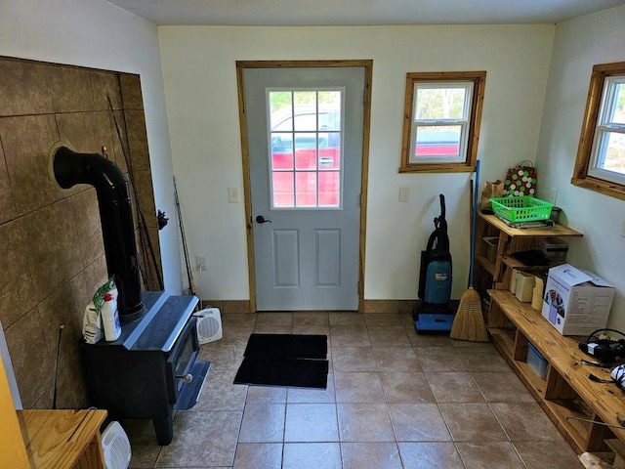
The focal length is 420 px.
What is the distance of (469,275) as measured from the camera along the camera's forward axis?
3570mm

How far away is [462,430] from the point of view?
2.38m

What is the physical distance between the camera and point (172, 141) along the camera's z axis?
332 centimetres

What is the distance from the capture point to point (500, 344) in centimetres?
311

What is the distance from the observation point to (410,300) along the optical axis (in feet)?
12.2

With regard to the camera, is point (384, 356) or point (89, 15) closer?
point (89, 15)

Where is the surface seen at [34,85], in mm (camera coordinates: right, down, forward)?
(-1223, -655, 1840)

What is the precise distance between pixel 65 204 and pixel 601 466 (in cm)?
283

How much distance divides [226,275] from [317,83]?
1.77 metres

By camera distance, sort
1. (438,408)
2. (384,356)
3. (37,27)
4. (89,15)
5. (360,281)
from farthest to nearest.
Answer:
(360,281), (384,356), (438,408), (89,15), (37,27)

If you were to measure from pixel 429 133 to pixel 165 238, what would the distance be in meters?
2.22

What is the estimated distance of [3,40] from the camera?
59.4 inches

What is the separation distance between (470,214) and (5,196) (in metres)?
3.09

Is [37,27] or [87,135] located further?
[87,135]

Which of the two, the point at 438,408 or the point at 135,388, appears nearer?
the point at 135,388

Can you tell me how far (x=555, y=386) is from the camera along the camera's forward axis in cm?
250

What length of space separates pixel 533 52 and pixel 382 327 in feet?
7.93

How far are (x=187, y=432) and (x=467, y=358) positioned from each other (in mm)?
1982

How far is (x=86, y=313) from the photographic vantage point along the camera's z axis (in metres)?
2.03

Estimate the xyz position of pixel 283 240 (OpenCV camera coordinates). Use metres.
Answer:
(-0.25, 0.05, 3.57)

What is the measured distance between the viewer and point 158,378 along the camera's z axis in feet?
6.93

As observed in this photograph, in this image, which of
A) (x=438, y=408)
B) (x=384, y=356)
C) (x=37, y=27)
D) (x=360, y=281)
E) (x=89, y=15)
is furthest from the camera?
(x=360, y=281)

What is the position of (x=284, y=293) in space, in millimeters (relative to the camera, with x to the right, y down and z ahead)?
(-248, 526, 3719)
